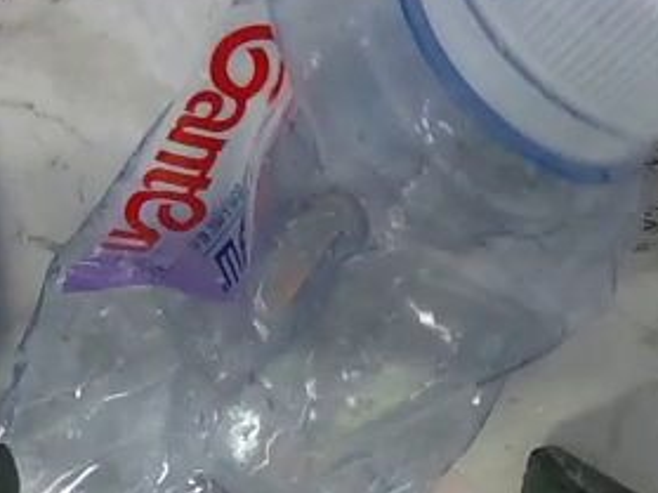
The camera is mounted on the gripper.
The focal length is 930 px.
If I'm looking through this camera, how far away is the point at x=364, y=149? Roughly is fine.
Answer:
4in
Checking: how far is the point at x=279, y=17 from the point at x=142, y=130? Roughly is fine.
Answer:
2in
The point at x=67, y=57 is how far from the camera? Roughly is fine.
Answer:
6in
